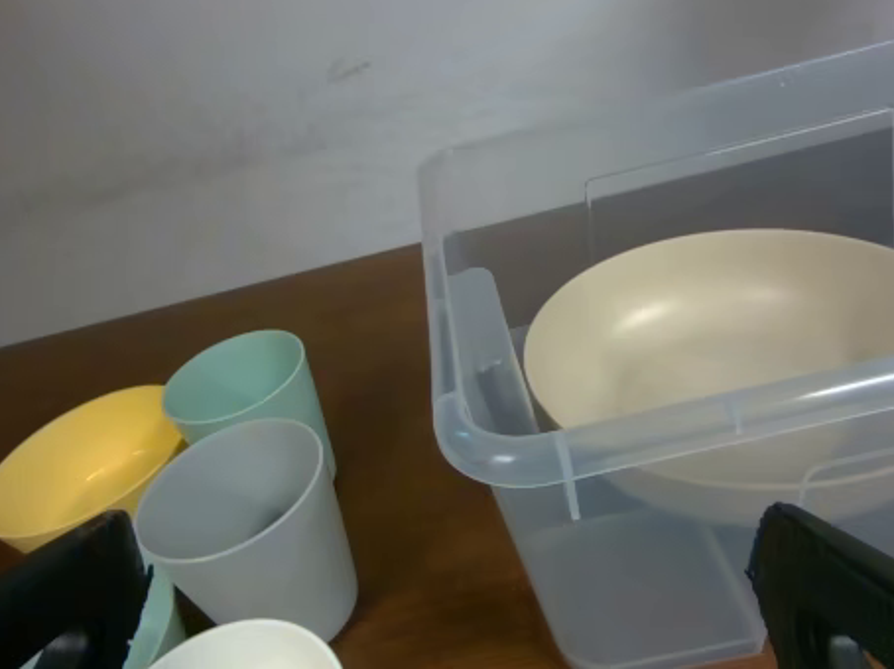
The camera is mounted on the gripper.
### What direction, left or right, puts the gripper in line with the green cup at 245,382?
Left.

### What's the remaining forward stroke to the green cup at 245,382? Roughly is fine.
About 0.24 m.

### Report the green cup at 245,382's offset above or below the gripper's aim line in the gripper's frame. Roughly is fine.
0.12 m down.

